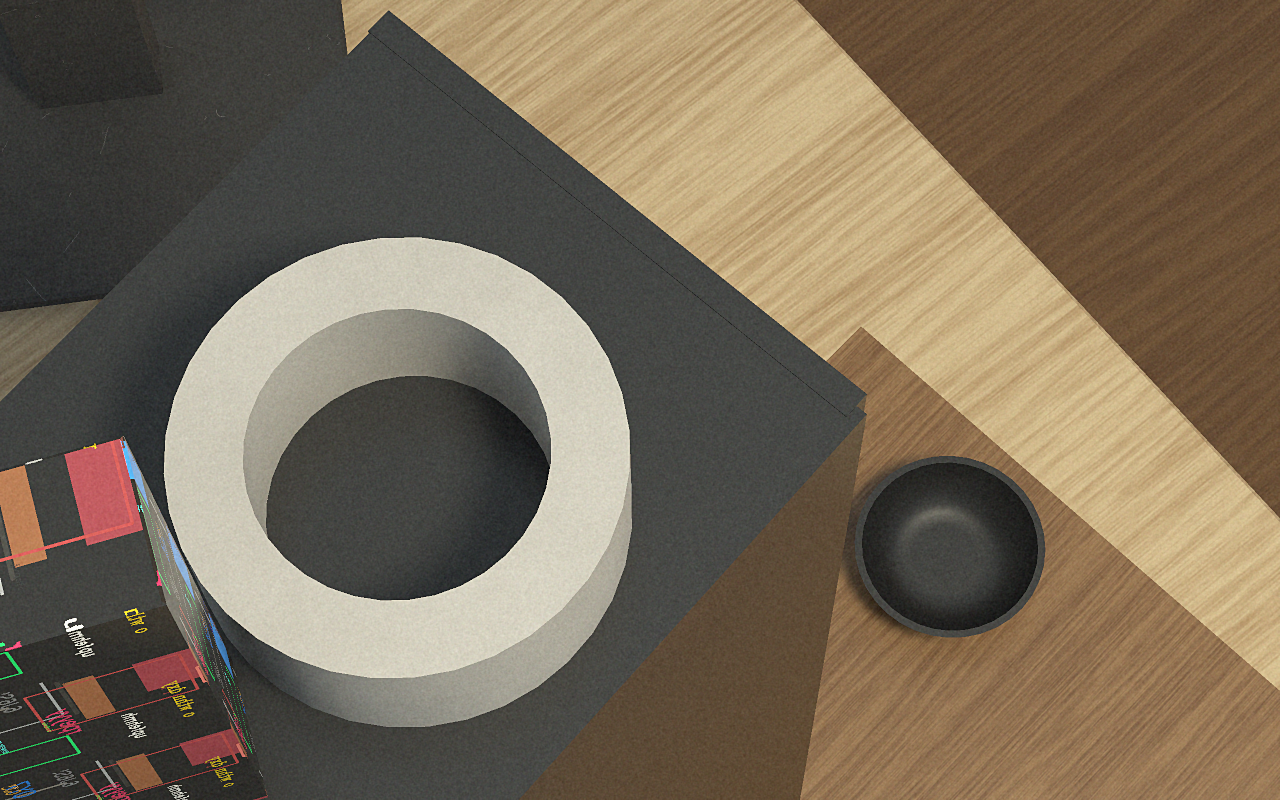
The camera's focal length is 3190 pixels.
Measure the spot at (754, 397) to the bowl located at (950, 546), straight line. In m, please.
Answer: 0.52
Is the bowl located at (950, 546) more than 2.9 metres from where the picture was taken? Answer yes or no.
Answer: no
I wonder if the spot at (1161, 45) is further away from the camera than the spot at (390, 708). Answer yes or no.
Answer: yes
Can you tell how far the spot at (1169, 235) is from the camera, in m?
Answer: 2.38
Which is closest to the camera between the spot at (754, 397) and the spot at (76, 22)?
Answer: spot at (754, 397)
